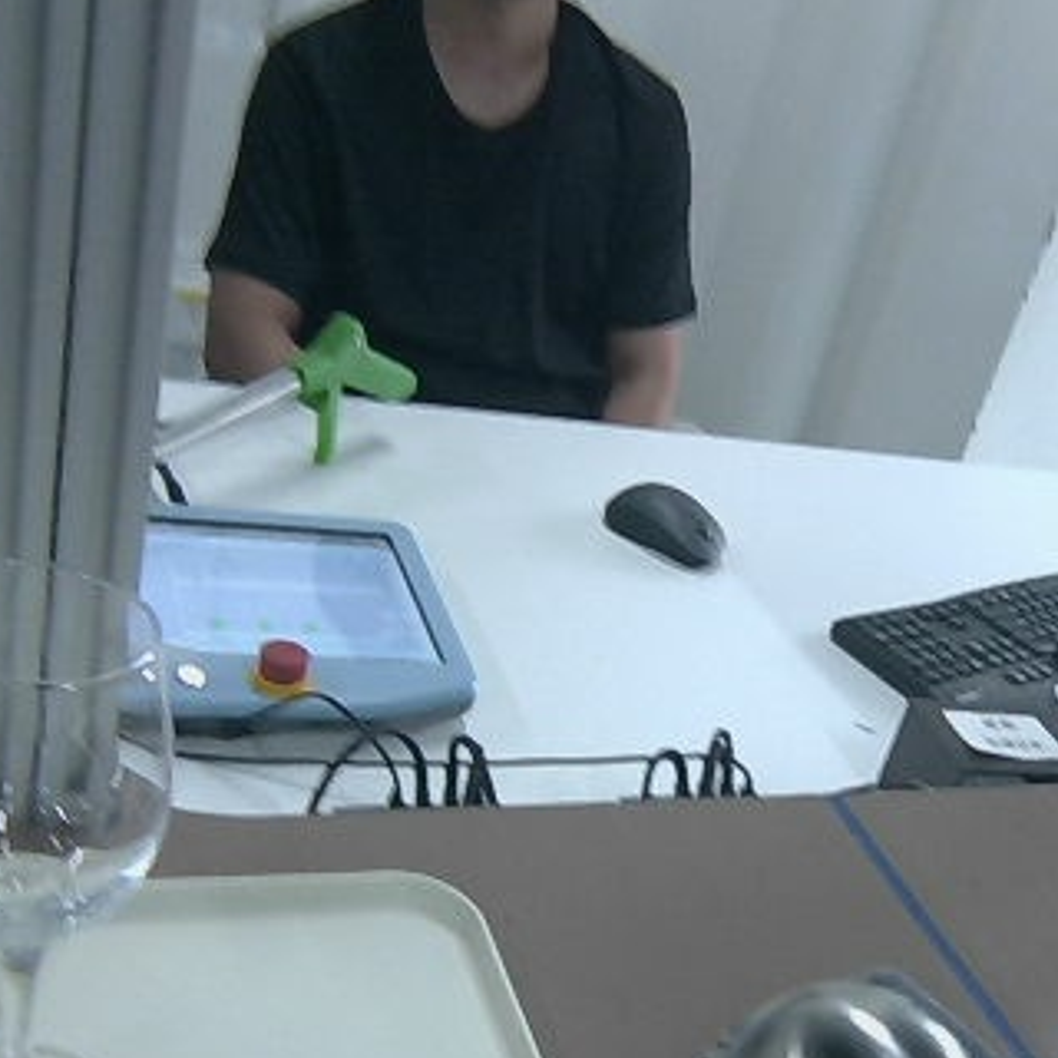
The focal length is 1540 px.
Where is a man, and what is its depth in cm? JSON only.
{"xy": [461, 176], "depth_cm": 157.3}
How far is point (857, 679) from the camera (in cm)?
119.6
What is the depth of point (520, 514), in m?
1.26
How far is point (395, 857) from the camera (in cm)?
68.3
